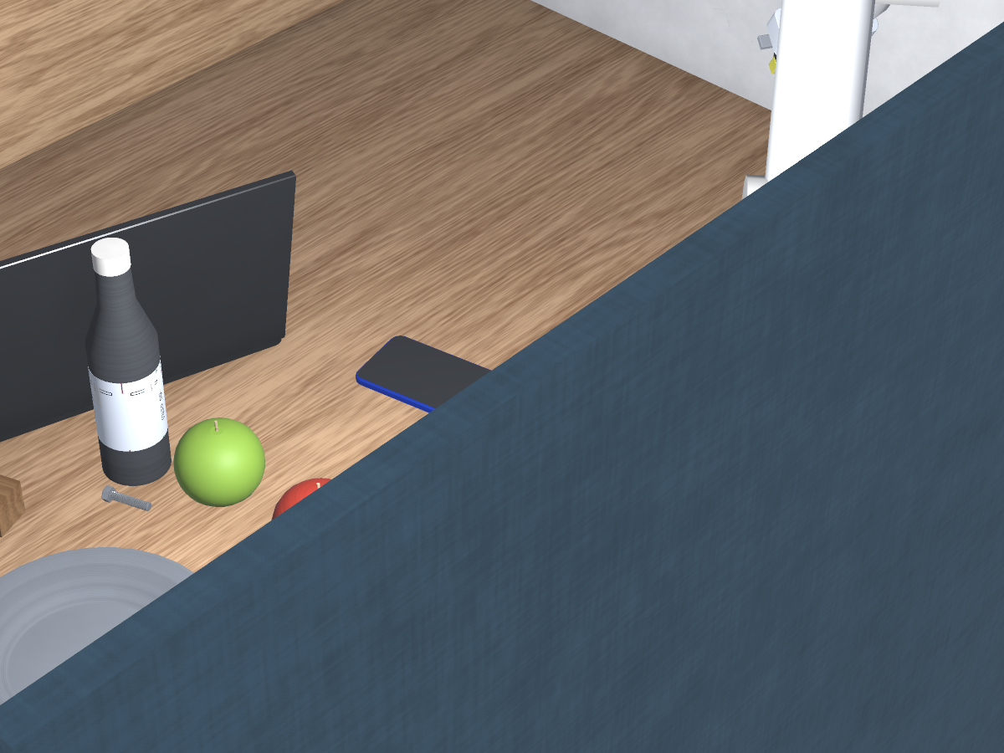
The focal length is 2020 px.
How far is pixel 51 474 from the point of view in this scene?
1751mm

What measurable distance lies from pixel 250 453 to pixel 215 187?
489mm

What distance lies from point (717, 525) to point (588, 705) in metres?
0.127

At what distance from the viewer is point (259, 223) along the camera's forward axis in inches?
69.07

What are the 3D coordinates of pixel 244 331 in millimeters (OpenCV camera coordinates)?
(-236, -41, 1854)

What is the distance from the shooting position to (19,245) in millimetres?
2011

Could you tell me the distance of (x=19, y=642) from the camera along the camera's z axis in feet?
5.227

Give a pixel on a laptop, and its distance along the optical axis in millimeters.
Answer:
(180,282), 1754 millimeters

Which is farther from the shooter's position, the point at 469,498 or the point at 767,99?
the point at 767,99

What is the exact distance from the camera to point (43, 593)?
64.02 inches

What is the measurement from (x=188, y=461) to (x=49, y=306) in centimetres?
17.4

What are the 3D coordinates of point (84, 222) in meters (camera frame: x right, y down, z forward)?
(-0.422, -0.155, 2.043)

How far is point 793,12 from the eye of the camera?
163.1 centimetres

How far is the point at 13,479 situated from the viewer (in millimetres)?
1694

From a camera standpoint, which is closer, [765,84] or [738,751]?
[738,751]

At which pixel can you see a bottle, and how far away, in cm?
(125,374), 166.4 cm

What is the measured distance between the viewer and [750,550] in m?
1.210

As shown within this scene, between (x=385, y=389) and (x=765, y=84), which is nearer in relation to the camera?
(x=385, y=389)

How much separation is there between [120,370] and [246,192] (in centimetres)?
18.8
